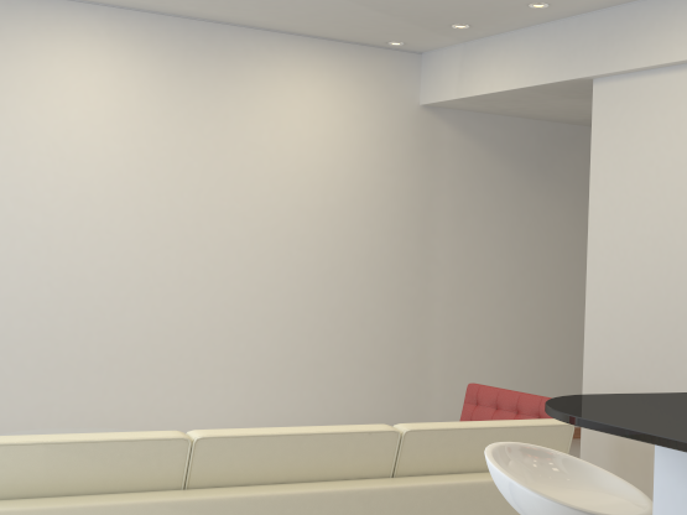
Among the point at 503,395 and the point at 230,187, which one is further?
the point at 230,187

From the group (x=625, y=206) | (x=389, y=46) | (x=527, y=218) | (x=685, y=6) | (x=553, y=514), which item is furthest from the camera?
(x=527, y=218)

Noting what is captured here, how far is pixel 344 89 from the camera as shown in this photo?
28.2ft

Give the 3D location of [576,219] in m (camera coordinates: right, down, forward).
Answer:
(2.06, -0.34, 9.82)

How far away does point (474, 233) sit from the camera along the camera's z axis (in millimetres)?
9269

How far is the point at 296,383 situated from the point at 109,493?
5086 mm

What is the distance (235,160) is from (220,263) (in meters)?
0.78

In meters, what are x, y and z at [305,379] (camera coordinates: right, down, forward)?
(-0.30, 0.93, 8.50)

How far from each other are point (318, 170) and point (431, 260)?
1.28 meters

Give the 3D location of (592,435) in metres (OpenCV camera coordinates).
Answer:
(1.60, 1.14, 7.25)

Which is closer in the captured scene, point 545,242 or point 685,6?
point 685,6

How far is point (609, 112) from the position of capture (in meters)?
7.19

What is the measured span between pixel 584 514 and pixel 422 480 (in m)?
1.20

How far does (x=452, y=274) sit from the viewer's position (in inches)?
361

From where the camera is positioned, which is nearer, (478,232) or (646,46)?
(646,46)

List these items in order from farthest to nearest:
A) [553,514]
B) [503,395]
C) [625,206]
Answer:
[625,206] > [503,395] > [553,514]

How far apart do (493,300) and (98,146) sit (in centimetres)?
365

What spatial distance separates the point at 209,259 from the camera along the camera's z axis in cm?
807

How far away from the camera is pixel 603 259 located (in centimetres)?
721

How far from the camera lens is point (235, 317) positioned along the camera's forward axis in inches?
322

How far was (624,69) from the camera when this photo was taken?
6.97 meters

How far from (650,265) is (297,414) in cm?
299

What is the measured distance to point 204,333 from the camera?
8065mm
